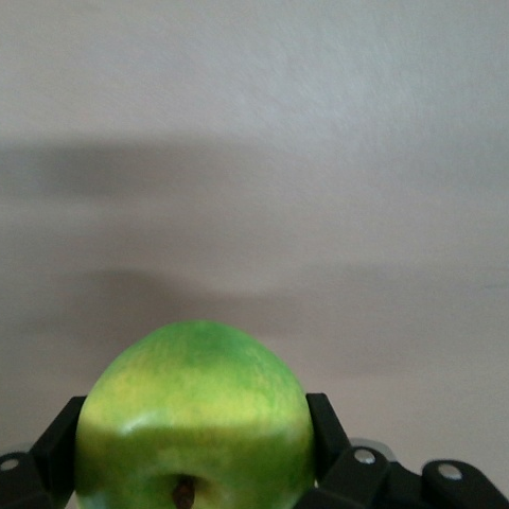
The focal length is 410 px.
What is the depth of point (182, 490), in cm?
11.2
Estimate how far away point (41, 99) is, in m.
0.213
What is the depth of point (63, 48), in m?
0.206
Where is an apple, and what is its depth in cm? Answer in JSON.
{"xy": [194, 421], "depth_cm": 10.8}
